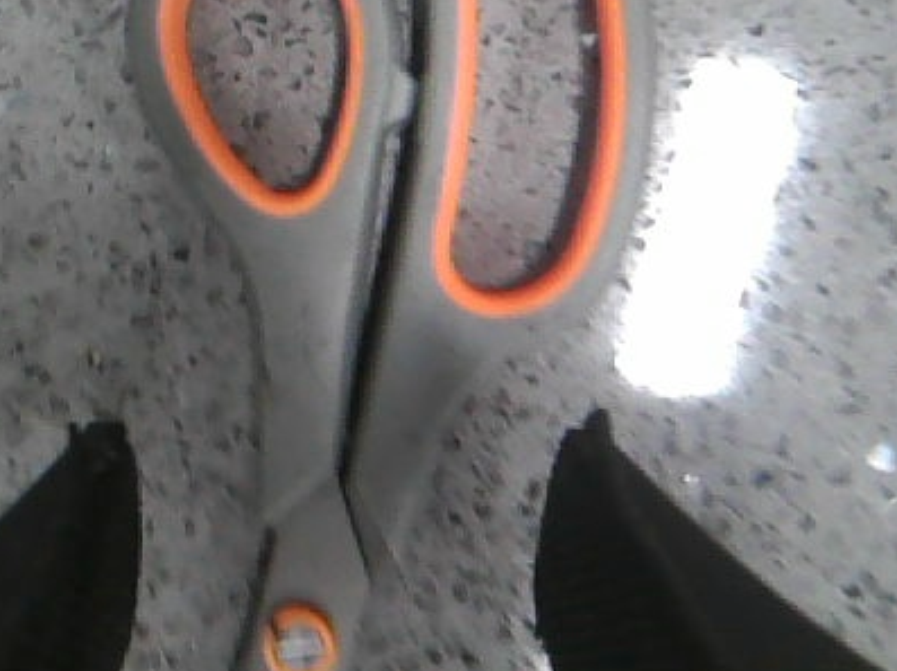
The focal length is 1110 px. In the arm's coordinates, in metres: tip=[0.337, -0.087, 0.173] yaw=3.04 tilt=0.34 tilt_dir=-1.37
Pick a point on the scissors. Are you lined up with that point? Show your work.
Scissors: pixel (373, 353)
Spot straight below the gripper: (371, 402)
Gap right in the picture: about -0.001 m
Gap up in the picture: about 0.007 m
Picture right, in the arm's axes = (cos(yaw), sin(yaw)) = (cos(3.04), sin(3.04)) = (-0.995, 0.101)
Picture up, in the arm's axes = (-sin(yaw), cos(yaw)) = (-0.101, -0.995)
Move = gap right * picture right + gap up * picture up = -0.001 * (-0.995, 0.101) + 0.007 * (-0.101, -0.995) = (0.000, -0.007) m
New position = tip + move = (0.337, -0.087) + (0.000, -0.007) = (0.337, -0.094) m
Distance to move = sqrt(0.000^2 + (-0.007)^2) = 0.007 m
Lined up (within 0.02 m)? 0.007 < 0.02, so yes
